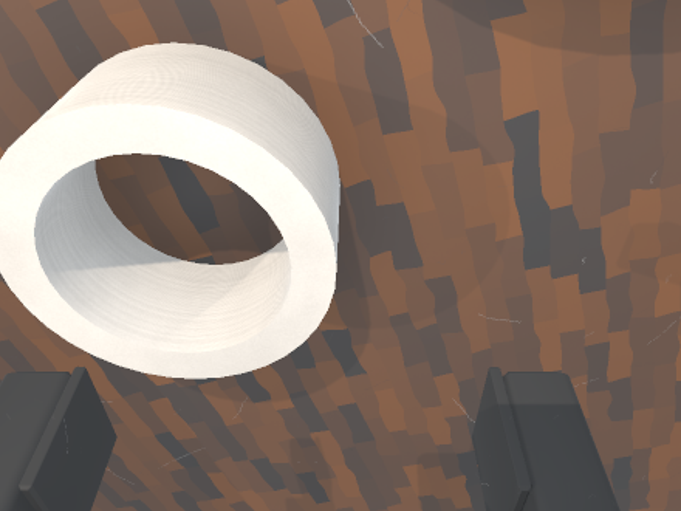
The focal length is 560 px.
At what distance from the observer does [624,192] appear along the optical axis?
20.7 cm

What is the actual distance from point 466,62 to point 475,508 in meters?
0.277

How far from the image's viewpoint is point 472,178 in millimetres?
205

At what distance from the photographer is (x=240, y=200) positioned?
212 millimetres

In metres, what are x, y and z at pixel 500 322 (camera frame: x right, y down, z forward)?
(0.071, 0.030, 0.249)

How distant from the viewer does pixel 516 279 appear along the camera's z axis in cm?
23.3

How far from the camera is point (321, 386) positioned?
0.912ft

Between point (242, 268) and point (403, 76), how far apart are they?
98 mm

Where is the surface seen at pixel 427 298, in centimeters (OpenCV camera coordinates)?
(3.8, 1.8, 24.1)

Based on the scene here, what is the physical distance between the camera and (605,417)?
288 mm

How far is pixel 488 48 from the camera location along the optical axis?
176mm

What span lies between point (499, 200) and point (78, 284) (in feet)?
0.496

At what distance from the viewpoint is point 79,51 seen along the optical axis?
0.179 m

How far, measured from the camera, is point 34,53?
0.591ft

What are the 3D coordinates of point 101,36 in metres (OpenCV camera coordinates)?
(-0.075, -0.069, 0.176)
